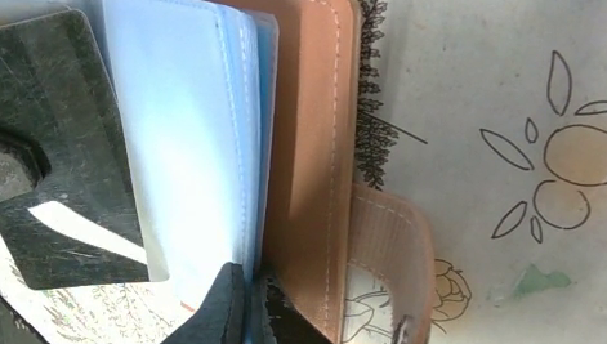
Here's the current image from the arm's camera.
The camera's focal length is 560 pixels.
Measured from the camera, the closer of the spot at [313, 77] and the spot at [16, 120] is the spot at [313, 77].
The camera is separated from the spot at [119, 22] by 5.5 inches.
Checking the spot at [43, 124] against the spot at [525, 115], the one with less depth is the spot at [525, 115].
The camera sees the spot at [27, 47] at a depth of 5.8 inches.
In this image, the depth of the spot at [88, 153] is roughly 6.3 inches.
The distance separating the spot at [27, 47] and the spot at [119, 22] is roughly 1.1 inches.
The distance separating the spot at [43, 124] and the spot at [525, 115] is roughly 5.0 inches.
